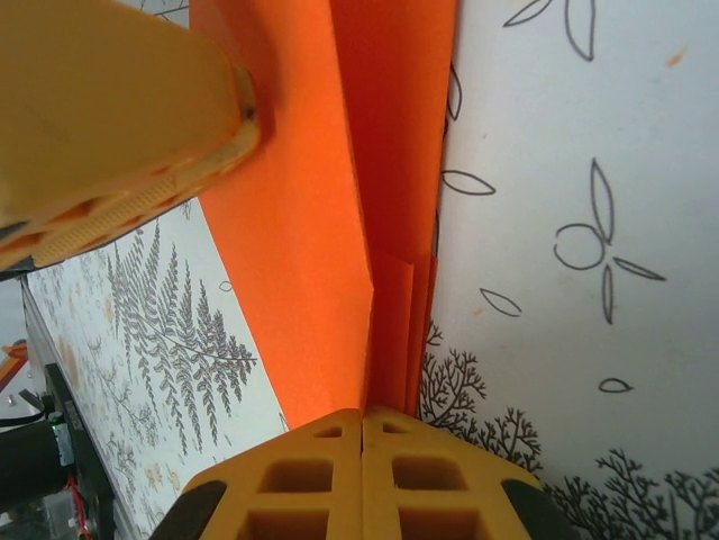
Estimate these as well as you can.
(1) in gripper frame, up/down to the orange paper at x=326, y=214?
1: up 0.043 m
2: down 0.043 m
Solution: 1: up 0.043 m
(2) Along the approach vector, what's the offset from the TCP to the orange paper at x=326, y=214?
Solution: 0.014 m
(3) Which way, and how far, should the hand shift sideways to be centered on the orange paper at x=326, y=214?
Solution: left 0.007 m
